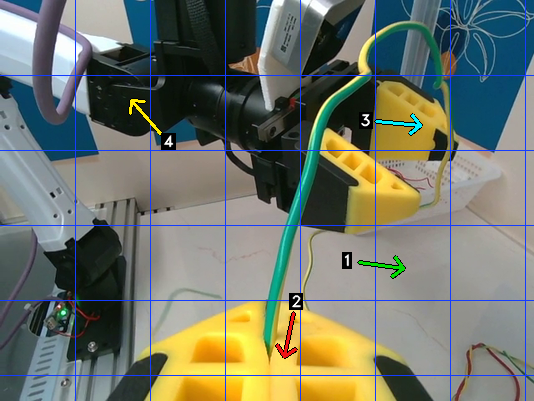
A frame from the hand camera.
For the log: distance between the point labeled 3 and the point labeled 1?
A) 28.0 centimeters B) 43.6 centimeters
B
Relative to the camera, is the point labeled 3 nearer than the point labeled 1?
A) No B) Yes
B
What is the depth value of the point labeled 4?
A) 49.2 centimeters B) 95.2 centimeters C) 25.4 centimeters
C
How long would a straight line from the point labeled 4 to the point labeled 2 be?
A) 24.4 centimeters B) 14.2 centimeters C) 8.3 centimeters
A
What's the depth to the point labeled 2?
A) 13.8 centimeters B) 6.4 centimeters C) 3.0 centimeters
B
